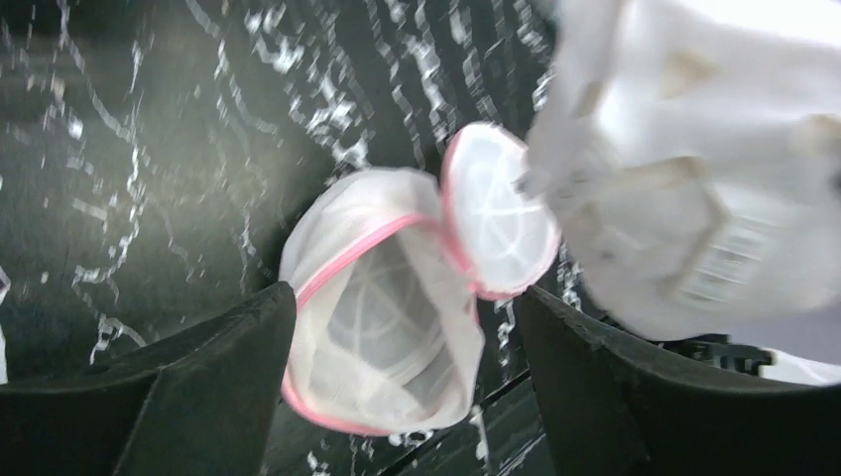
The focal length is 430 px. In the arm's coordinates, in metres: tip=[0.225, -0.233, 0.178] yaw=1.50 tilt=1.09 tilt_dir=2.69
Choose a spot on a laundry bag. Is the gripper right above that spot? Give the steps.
Laundry bag: at (486, 238)
Going straight down, the gripper lands at: (303, 288)
Gap right in the image ≈ 0.199 m
Gap up in the image ≈ 0.043 m
Image right, in the arm's axes = (cos(yaw), sin(yaw)) = (cos(1.50), sin(1.50)) = (0.071, 0.997)
Image up, in the arm's axes = (-sin(yaw), cos(yaw)) = (-0.997, 0.071)
Move = gap right · image right + gap up · image up = 0.199 · (0.071, 0.997) + 0.043 · (-0.997, 0.071) = (-0.029, 0.201) m
New position = tip + move = (0.225, -0.233) + (-0.029, 0.201) = (0.196, -0.032) m
Length of the move = √((-0.029)² + 0.201²) = 0.203 m
Lined up (within 0.02 m)? 0.203 ≥ 0.02, so no
